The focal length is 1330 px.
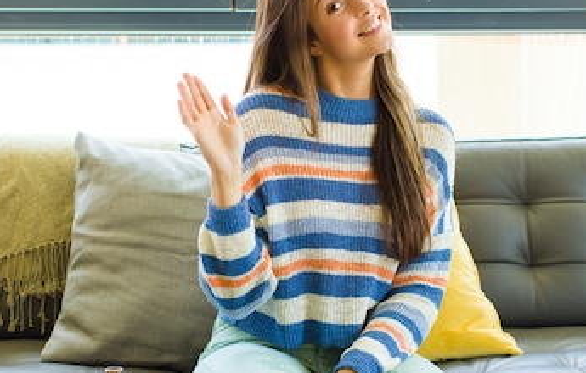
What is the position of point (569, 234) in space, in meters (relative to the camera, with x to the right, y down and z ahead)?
(0.60, 0.11, 2.89)

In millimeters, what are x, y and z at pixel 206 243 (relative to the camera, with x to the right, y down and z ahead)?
(-140, 92, 2155)

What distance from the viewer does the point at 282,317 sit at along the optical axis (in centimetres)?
226

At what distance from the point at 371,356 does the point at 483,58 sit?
1395 mm

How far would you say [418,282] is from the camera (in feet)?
7.67

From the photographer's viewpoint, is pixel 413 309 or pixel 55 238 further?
pixel 55 238

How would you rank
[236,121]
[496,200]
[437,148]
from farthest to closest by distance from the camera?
1. [496,200]
2. [437,148]
3. [236,121]

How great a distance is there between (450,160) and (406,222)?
0.70ft

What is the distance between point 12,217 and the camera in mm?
2743

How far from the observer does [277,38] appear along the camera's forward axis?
2.41 m

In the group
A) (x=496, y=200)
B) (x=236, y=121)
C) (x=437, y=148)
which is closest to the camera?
(x=236, y=121)

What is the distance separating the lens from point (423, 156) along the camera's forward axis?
7.96ft

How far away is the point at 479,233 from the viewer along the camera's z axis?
9.44 ft

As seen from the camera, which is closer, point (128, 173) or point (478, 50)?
point (128, 173)

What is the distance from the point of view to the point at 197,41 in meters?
3.30

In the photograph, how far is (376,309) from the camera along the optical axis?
2.32 m

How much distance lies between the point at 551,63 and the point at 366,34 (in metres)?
1.18

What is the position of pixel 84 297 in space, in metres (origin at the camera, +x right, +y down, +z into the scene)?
(-0.40, 0.22, 2.59)

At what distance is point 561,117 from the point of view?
3.42 metres

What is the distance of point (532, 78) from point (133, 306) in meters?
1.34

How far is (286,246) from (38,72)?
3.99 feet

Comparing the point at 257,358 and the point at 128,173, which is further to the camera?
the point at 128,173

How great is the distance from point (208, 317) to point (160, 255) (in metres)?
0.16
